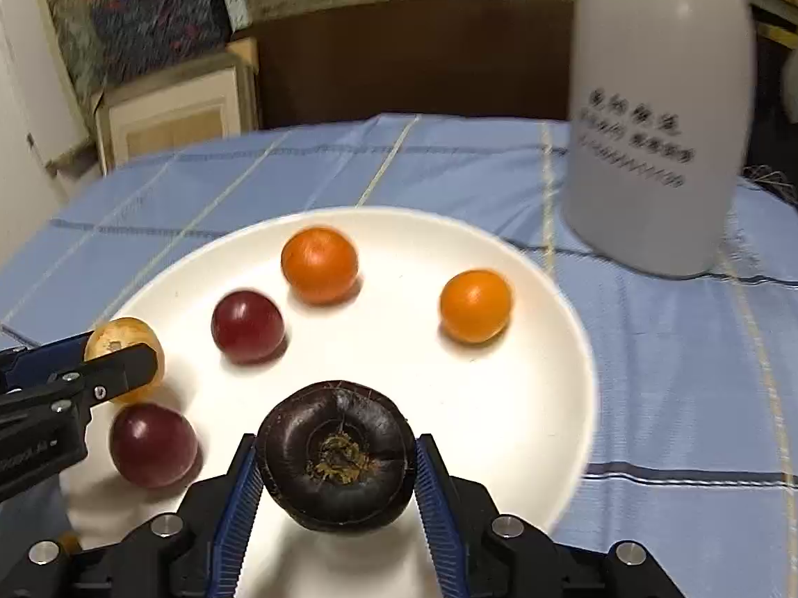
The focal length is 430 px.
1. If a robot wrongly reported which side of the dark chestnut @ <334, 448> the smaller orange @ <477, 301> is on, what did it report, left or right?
left
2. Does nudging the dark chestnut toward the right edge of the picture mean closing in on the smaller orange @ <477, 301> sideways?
yes
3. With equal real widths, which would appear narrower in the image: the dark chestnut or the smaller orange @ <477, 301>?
the smaller orange
